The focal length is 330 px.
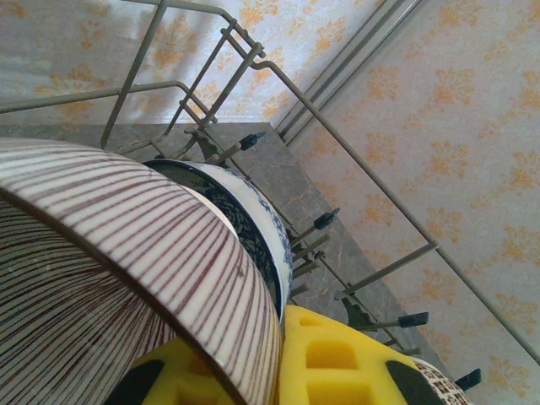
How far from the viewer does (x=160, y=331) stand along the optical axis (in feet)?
0.400

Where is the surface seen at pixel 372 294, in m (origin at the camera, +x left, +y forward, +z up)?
(-0.130, 0.431, -0.125)

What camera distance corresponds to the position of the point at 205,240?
0.063 m

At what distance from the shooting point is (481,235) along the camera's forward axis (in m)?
0.440

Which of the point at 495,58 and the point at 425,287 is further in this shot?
the point at 425,287

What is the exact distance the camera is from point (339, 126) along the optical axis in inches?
20.92

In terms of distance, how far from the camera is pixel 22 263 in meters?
0.099

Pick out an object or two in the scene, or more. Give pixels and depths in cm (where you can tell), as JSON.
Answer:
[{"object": "brown-striped bowl", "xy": [126, 236], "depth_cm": 4.8}, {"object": "blue-and-white bowl", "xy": [258, 215]}]

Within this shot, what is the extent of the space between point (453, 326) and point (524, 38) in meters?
0.387

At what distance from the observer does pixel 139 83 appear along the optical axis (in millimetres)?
315

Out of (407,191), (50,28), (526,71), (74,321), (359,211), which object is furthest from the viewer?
(359,211)

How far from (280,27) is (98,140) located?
8.96 inches

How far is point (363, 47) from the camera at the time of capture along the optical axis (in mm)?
458

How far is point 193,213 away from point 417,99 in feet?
1.531

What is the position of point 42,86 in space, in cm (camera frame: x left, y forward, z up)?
(18.3, 25.9, 9.0)

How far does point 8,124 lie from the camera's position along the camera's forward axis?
0.868 feet

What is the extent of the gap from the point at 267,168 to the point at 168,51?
0.658 ft

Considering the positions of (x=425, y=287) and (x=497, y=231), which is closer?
(x=497, y=231)
